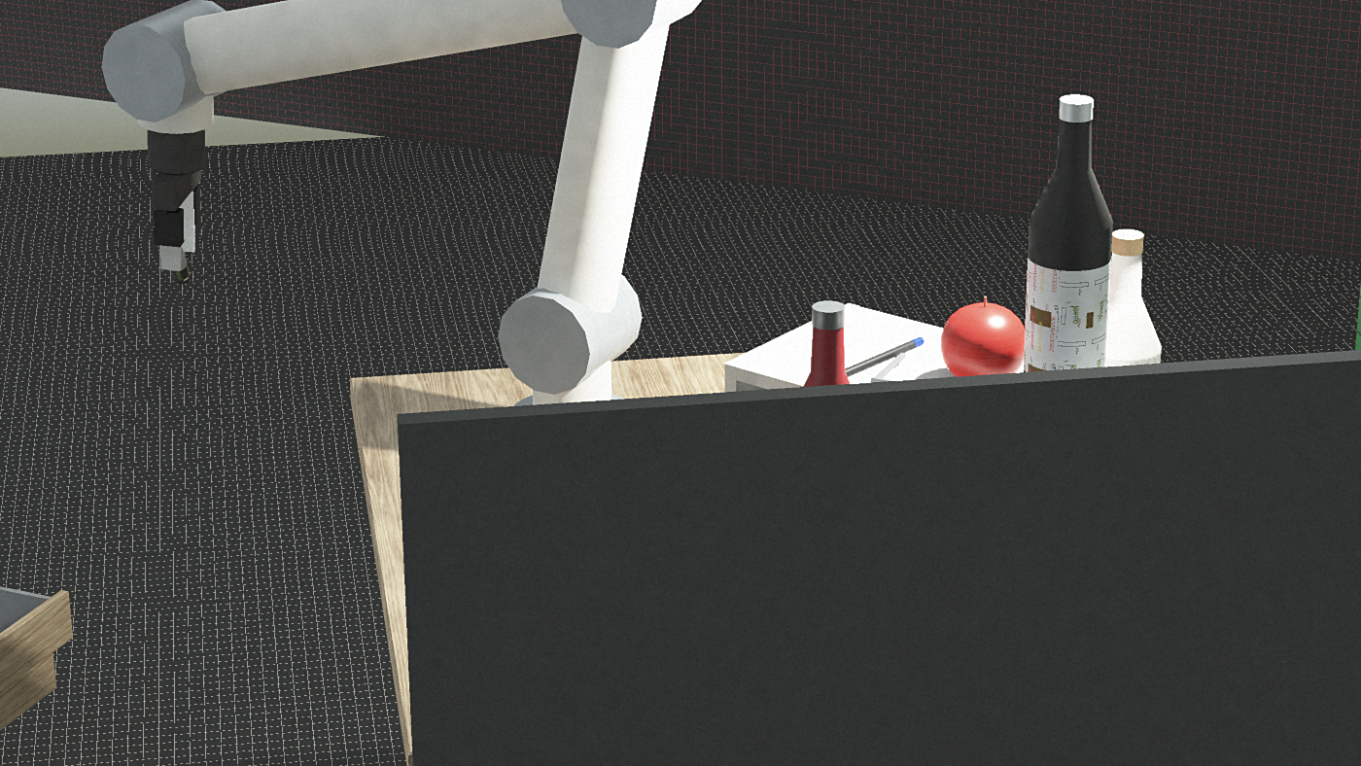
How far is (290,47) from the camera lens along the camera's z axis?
10.249 ft

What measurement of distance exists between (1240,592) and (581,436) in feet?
1.769

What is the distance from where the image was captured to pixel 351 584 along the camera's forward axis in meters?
4.989

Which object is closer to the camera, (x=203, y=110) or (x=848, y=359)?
(x=848, y=359)

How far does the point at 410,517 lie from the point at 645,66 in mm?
898

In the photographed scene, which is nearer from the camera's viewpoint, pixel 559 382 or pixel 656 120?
pixel 559 382

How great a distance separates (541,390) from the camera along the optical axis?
3.110 m

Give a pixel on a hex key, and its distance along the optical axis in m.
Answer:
[889,369], 2.894 m

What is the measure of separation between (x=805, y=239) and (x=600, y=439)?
4424 millimetres

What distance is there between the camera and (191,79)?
319.1 cm

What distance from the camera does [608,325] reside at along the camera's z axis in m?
3.102

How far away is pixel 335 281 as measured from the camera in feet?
20.851

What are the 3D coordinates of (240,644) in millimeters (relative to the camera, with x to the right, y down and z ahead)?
(-704, 418, 4790)

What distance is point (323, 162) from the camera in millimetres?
7119

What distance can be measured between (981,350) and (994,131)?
389.9 cm

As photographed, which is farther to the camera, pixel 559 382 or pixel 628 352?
pixel 628 352

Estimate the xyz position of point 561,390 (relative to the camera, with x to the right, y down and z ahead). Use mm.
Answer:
(-123, 8, 3099)

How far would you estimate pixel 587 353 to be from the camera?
306.9 centimetres
